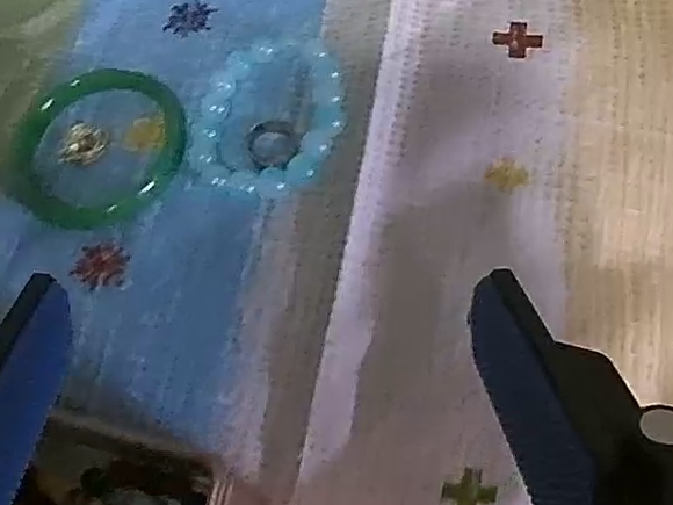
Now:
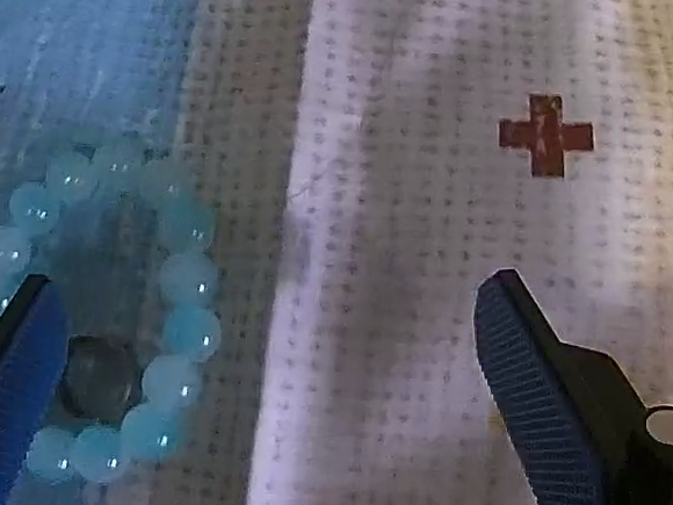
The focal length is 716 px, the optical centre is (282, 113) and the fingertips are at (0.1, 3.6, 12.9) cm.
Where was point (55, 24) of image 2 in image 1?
out of view
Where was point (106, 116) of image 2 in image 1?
[280, 25]
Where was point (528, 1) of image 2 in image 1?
out of view
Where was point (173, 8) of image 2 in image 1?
out of view
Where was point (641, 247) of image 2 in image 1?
[567, 95]
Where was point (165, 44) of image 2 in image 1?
out of view
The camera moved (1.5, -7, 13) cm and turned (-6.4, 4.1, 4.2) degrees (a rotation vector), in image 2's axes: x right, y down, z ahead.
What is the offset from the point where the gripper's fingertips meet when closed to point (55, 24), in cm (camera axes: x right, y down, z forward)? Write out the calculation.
Same point in image 1: out of view, so can't triangulate
Estimated depth ≈ 17.6 cm
Right of the camera ≈ -5.8 cm
Down from the camera ≈ -2.3 cm
Offset = (right, down, depth) - fingertips = (-5.8, -2.3, 17.6) - (0.1, 3.6, 12.9) = (-5.9, -5.9, 4.7) cm
Would closing now pinch that exact spot? no
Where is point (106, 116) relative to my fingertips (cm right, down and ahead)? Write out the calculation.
Same point in image 1: (280, 25)
Lens distortion: small
With the camera's turn undone = (280, 25) rotated by (6.4, -4.1, -4.2) degrees = (219, -56)
Disparity in y = -56 - 116 = -172 px
Pixels from centre = -56 - 113 = -169 px
Depth = (focal length * move down - pixels from centre * move ahead) / disparity = (716 * (-7) - (-169) * 13) / (-172) = (-5012 - (-2197)) / (-172) = -2815 / (-172) = 16.4 cm
Right of the camera = (x - centre x) * depth / focal length = (106 - 282) * 16.4 / 716 = -4.0 cm
Down from the camera = (y - centre y) * depth / focal length = (116 - 113) * 16.4 / 716 = 0.1 cm
Offset = (right, down, depth) - fingertips = (-4.0, 0.1, 16.4) - (0.1, 3.6, 12.9) = (-4.1, -3.5, 3.5) cm
Would closing now pinch that exact spot? no
